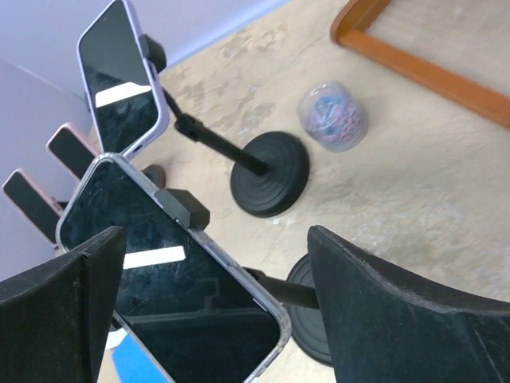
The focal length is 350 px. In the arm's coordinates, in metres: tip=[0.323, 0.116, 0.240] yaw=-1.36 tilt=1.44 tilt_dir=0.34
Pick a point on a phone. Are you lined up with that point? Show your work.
Phone: at (198, 313)
Where the gripper would land, going straight down: (399, 305)
Error right in the picture ≈ -0.039 m
Error up in the picture ≈ -0.026 m
Picture right, in the arm's axes = (cos(yaw), sin(yaw)) = (cos(-1.36), sin(-1.36)) = (0.209, -0.978)
Picture up, in the arm's axes = (-sin(yaw), cos(yaw)) = (0.978, 0.209)
Move = error right × picture right + error up × picture up = -0.039 × (0.209, -0.978) + (-0.026) × (0.978, 0.209) = (-0.034, 0.033) m
Goal = tip + move = (0.323, 0.116) + (-0.034, 0.033) = (0.289, 0.149) m
Length of the move = √((-0.034)² + 0.033²) = 0.047 m
Lined up (within 0.02 m)? 0.047 ≥ 0.02, so no
